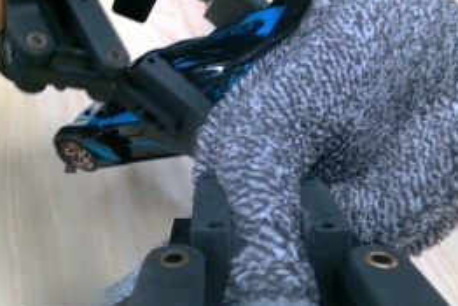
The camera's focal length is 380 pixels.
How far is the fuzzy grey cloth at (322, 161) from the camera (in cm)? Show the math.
Real size ≈ 6.3 cm
Edges: (241, 82), (414, 252)
Apparent size = √((414 - 241)² + (252 - 82)²) = 243 px
Depth = focal length · real size / apparent size = 380 · 6.3 / 243 = 9.9 cm
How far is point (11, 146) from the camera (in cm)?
28.2
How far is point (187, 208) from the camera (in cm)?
24.7
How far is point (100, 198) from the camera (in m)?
0.253
